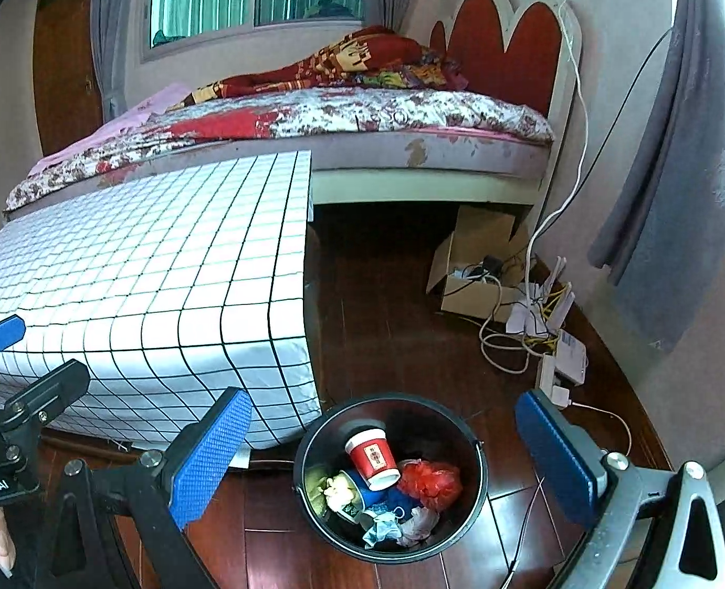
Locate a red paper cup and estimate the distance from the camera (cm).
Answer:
[373,456], 43.8 cm

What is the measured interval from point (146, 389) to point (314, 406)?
207mm

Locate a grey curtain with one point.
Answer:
[684, 188]

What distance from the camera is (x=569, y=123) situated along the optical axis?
28.35 inches

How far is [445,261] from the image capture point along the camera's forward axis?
0.941 m

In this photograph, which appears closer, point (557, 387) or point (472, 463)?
point (472, 463)

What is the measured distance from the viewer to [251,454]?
0.496m

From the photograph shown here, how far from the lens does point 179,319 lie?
27.0cm

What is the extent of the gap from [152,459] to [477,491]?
1.250ft

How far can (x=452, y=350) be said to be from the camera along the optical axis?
2.621ft

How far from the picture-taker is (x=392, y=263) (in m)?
1.078

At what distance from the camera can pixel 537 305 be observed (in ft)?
2.791

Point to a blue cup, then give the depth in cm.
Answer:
(363, 492), 43.6 cm

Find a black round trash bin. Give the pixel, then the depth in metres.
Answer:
(476, 466), 0.353 metres

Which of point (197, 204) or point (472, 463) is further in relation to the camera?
point (197, 204)

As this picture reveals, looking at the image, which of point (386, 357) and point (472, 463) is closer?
point (472, 463)

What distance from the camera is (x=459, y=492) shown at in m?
0.372

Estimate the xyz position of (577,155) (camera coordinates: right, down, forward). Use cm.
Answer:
(62.2, -41.1, 72.4)

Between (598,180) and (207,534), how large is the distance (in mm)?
1238

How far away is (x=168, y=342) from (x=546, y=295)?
977 mm

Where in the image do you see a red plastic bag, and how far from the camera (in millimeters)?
[432,484], 382 millimeters

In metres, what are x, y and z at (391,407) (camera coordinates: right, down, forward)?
(0.040, 0.163, 0.445)

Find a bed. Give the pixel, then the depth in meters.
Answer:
(326, 114), 0.698 meters
